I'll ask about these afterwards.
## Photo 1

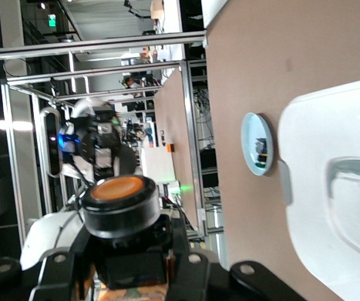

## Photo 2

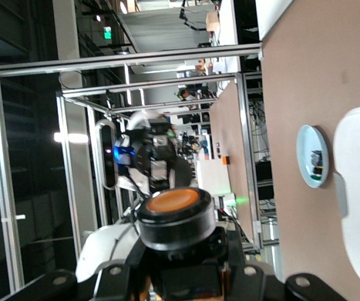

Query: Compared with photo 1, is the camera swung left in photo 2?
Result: Yes.
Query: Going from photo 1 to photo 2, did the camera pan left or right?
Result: Left.
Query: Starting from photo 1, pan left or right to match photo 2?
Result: Left.
